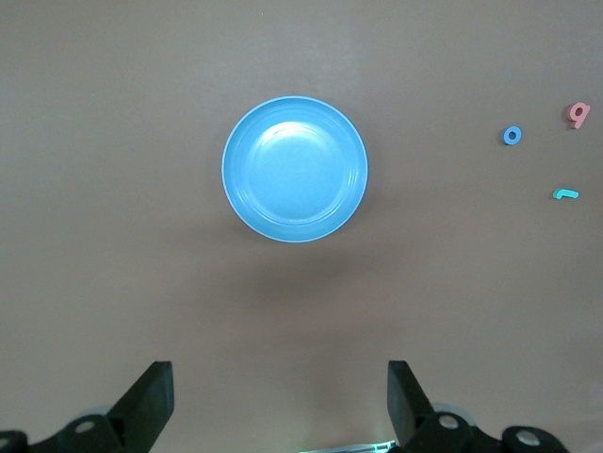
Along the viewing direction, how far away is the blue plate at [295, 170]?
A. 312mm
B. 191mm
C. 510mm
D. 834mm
C
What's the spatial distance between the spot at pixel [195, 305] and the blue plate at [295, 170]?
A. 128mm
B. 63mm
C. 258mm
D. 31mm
C
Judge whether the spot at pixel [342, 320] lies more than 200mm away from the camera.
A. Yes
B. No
A
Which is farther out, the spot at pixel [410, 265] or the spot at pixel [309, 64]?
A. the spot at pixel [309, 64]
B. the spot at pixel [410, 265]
B
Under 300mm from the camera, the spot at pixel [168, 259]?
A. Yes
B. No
B
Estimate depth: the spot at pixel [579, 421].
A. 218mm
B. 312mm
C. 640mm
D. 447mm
C
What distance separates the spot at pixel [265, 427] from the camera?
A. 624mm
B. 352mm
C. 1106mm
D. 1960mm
A
